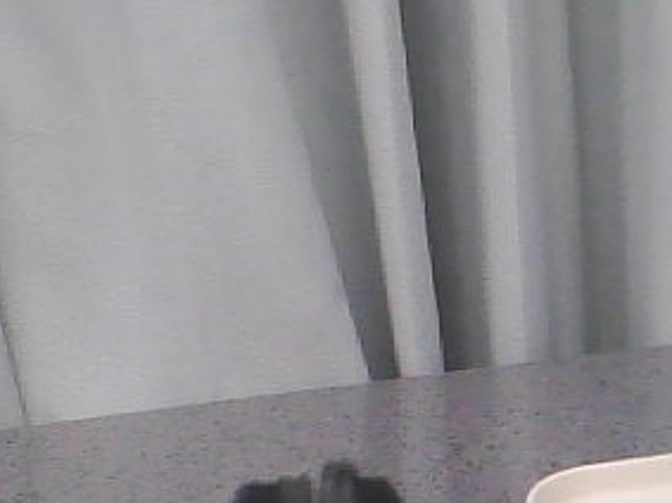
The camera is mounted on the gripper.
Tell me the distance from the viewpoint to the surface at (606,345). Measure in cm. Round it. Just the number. 71
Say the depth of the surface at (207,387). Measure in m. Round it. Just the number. 0.64
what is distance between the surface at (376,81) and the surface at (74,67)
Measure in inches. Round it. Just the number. 6
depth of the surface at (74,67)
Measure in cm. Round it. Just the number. 61
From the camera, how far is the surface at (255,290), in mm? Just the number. 636
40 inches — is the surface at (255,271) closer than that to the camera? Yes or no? Yes
